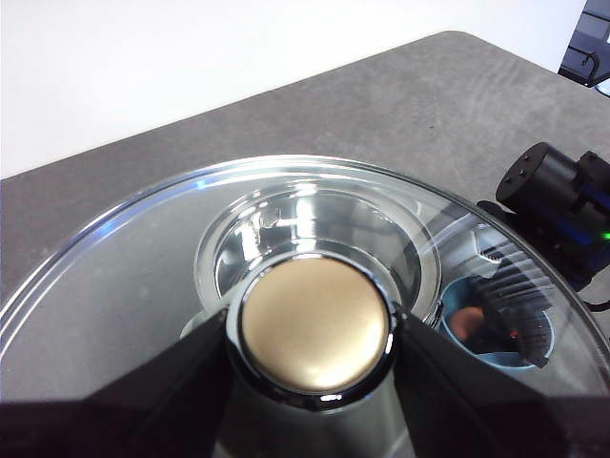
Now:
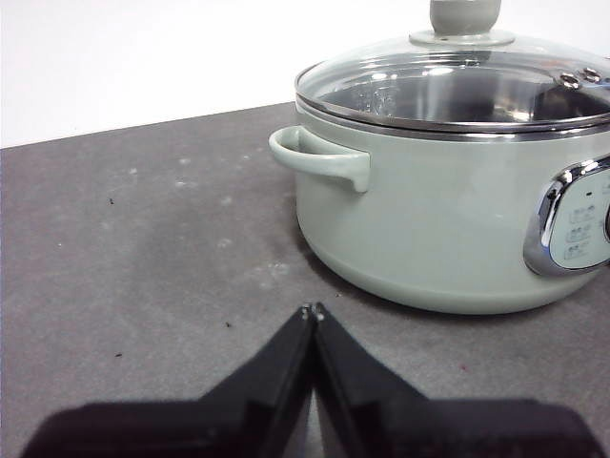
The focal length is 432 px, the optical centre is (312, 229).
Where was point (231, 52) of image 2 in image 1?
[121, 96]
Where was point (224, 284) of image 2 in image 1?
hidden
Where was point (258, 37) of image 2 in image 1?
[148, 78]
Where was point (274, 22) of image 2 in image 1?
[162, 61]
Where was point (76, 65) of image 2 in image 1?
out of view
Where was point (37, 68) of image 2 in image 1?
out of view
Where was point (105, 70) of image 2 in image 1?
out of view
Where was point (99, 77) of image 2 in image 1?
out of view
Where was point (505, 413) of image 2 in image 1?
on the gripper
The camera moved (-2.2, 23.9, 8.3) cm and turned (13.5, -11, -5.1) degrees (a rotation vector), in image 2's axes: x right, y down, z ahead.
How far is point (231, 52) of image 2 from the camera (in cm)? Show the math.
In image 1: (121, 96)
Lens distortion: small
Corrected for the turn = (121, 96) rotated by (-13.5, 11, 5.1) degrees = (226, 195)
Disparity in y = 195 - 52 = 143 px
Pixels from centre = 195 - 229 = -34 px
Depth = (focal length * move down - pixels from centre * move ahead) / disparity = (432 * 23.9 - (-34) * 8.3) / 143 = (10324.8 - (-282.2)) / 143 = 10607 / 143 = 74.2 cm
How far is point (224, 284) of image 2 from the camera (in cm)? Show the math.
In image 1: hidden, so can't triangulate
Depth ≈ 35.0 cm
